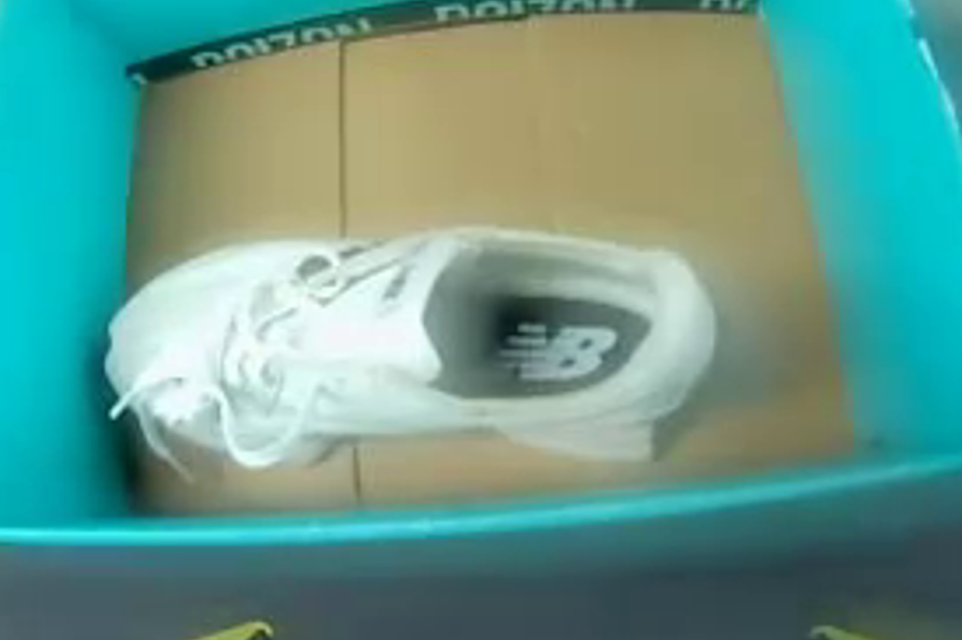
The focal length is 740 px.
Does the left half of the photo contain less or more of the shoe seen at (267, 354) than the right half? more
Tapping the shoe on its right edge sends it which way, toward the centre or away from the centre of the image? away from the centre
